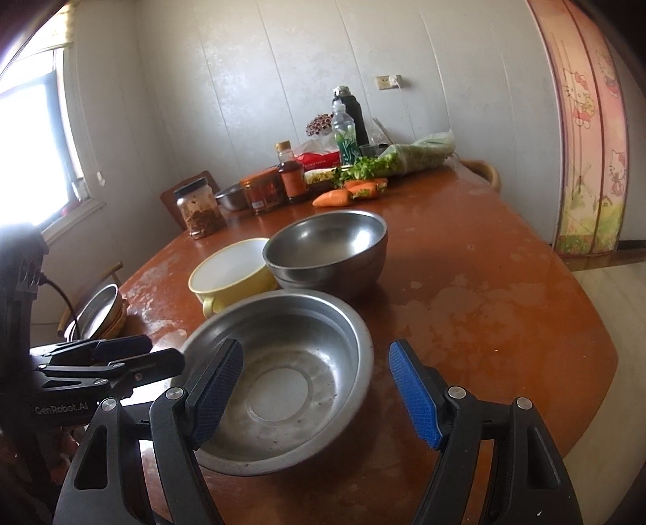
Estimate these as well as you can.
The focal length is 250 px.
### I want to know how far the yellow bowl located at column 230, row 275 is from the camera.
32 cm.

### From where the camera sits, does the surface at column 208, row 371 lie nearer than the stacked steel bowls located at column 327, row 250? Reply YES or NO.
YES.

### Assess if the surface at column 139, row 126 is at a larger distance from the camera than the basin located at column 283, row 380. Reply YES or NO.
YES.

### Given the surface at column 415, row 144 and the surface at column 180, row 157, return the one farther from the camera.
The surface at column 180, row 157.

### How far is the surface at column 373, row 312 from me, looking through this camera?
22 cm.

